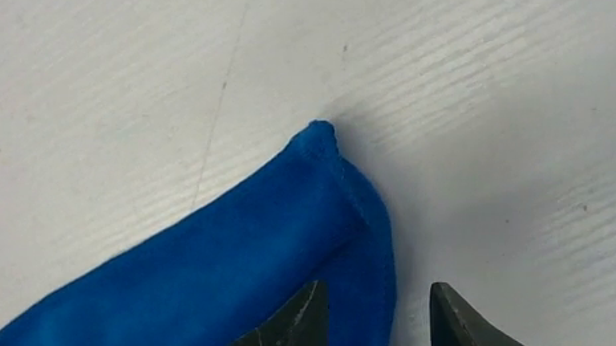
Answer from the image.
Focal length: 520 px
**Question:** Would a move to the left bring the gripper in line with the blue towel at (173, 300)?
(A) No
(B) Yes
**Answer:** B

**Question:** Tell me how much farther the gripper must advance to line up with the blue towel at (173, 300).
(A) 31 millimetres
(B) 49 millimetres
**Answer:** A

